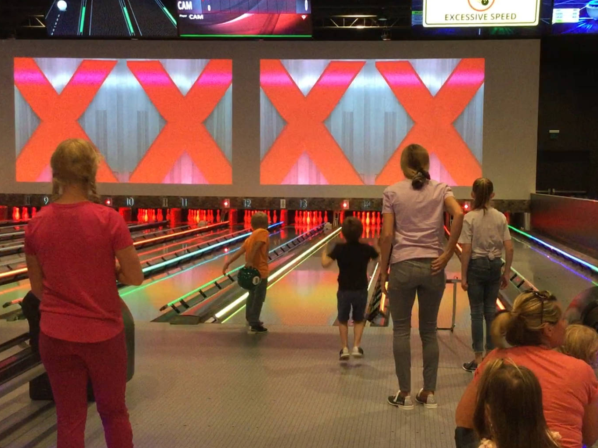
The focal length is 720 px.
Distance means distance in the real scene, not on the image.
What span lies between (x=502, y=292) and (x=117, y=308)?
5.33m

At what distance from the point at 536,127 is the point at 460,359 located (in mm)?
9600

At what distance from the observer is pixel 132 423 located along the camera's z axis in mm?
3064

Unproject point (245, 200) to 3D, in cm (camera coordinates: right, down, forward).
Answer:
(-99, -44, 1349)

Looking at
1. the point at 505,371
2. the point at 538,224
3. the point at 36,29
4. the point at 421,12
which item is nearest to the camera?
the point at 505,371

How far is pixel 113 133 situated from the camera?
1378 centimetres

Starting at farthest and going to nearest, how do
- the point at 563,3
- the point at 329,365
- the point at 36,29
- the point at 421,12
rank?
the point at 36,29, the point at 563,3, the point at 421,12, the point at 329,365

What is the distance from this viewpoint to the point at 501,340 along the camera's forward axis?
1.89 metres

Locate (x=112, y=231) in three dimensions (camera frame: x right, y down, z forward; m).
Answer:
(-0.53, 0.02, 2.07)

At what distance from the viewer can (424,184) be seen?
319 cm

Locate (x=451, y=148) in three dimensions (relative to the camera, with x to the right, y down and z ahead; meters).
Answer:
(2.77, -1.37, 12.91)

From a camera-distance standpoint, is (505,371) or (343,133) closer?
(505,371)

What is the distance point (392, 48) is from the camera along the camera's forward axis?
1314 cm

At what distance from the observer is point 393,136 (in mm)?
13144

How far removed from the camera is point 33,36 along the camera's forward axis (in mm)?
15188

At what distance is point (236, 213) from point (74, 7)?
16.8 feet

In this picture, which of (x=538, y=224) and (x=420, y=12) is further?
(x=538, y=224)

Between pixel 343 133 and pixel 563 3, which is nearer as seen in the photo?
pixel 563 3

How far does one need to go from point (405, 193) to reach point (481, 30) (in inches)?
210

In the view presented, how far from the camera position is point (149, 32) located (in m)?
10.6

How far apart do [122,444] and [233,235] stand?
10.2m

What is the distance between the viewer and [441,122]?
42.5 feet

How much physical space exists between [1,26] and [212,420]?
42.4 ft
